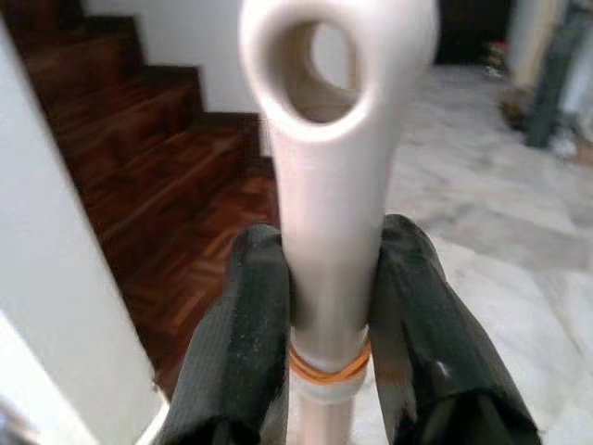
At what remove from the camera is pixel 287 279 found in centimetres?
7.6

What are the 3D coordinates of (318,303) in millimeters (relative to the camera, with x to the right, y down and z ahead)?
(4, 18, 83)

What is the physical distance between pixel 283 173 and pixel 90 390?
0.688 m

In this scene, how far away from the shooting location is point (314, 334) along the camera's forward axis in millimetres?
89

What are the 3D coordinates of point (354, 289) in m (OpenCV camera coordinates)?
(0.011, 0.015, 0.081)

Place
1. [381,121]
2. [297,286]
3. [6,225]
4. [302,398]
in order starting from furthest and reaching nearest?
[6,225] → [302,398] → [297,286] → [381,121]

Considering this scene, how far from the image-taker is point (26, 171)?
0.450m

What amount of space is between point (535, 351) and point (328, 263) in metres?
1.086

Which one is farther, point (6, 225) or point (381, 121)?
point (6, 225)

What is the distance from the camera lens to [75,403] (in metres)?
0.600

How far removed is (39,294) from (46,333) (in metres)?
0.066

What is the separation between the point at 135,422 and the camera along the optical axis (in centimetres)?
73.6

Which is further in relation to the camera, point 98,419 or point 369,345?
point 98,419

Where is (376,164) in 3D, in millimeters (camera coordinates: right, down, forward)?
(13, -9, 64)

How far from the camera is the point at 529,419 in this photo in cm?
6.4

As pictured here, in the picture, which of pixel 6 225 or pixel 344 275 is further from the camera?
pixel 6 225

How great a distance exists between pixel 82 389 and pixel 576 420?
0.970 m

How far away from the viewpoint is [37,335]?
0.510m

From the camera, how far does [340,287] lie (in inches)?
3.15

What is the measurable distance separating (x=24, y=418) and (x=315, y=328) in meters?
0.954

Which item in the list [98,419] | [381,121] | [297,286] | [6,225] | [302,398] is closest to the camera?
[381,121]

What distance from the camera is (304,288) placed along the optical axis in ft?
0.264
